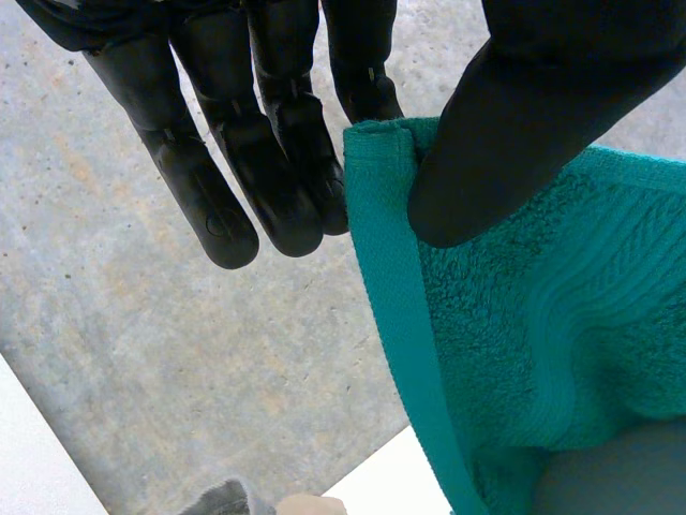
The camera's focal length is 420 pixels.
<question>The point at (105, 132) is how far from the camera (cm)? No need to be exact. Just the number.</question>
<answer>63</answer>
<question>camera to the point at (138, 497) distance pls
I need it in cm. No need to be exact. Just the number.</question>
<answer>58</answer>
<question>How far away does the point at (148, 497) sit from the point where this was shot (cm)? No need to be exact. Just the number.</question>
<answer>58</answer>
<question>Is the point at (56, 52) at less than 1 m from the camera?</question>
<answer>Yes</answer>
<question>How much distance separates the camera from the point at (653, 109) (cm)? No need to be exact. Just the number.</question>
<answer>75</answer>
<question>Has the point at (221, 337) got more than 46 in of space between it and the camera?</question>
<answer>No</answer>
